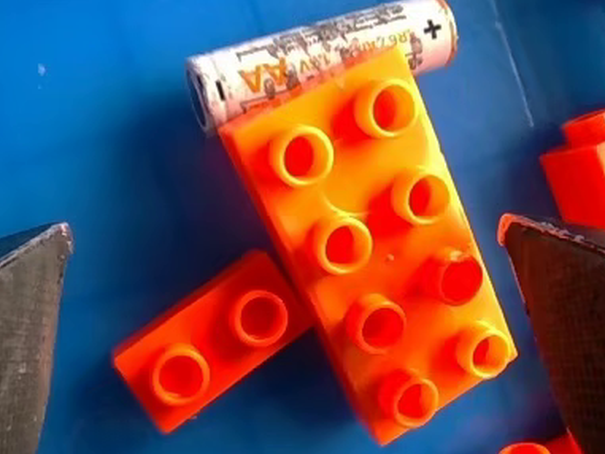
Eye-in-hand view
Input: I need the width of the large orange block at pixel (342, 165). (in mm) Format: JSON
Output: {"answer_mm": 31}
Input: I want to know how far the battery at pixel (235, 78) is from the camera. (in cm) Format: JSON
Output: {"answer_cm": 10.6}
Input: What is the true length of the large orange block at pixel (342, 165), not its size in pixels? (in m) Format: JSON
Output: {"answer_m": 0.060}
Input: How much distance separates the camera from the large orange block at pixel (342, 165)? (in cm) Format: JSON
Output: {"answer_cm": 10.3}
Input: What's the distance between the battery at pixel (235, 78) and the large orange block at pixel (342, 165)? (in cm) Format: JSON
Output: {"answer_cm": 2.3}
